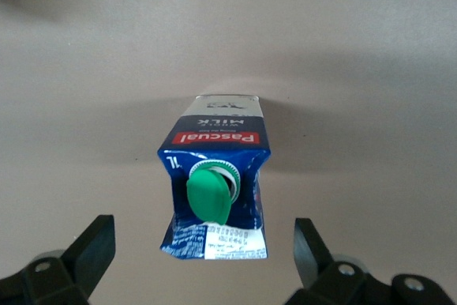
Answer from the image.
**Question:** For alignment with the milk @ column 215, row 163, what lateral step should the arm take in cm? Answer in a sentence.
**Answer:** It comes to 0.5 centimetres right.

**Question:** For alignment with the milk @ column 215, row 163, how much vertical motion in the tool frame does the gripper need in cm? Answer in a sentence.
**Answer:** Jog 3.3 centimetres up.

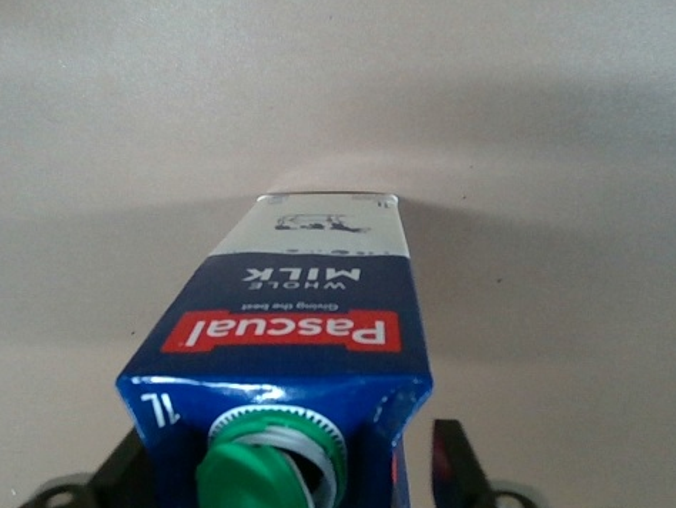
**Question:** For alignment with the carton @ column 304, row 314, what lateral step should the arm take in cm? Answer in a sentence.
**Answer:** It comes to 0.2 centimetres right.

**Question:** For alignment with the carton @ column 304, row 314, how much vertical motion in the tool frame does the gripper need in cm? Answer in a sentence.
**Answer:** Jog 4.6 centimetres up.

